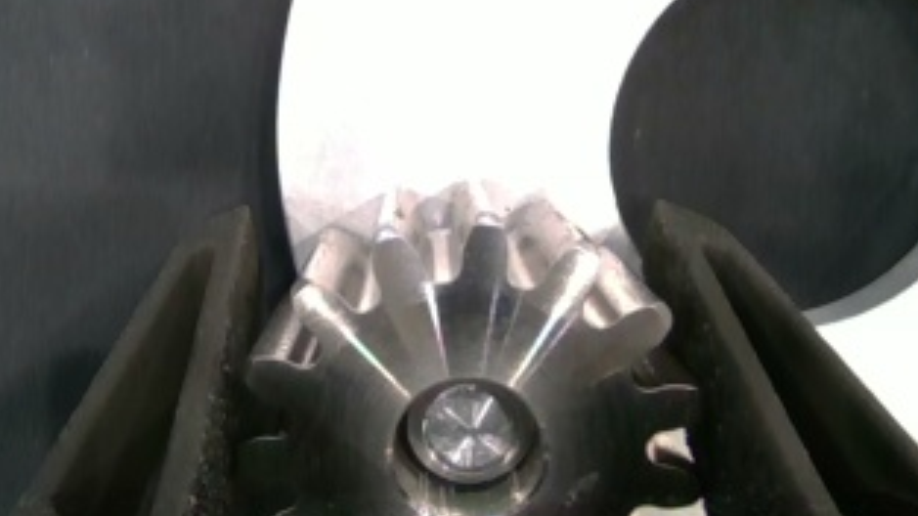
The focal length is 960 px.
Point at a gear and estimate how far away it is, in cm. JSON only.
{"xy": [459, 335], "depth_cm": 9.7}
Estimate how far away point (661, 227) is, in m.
0.12
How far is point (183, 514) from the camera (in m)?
0.08
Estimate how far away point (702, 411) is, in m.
0.10
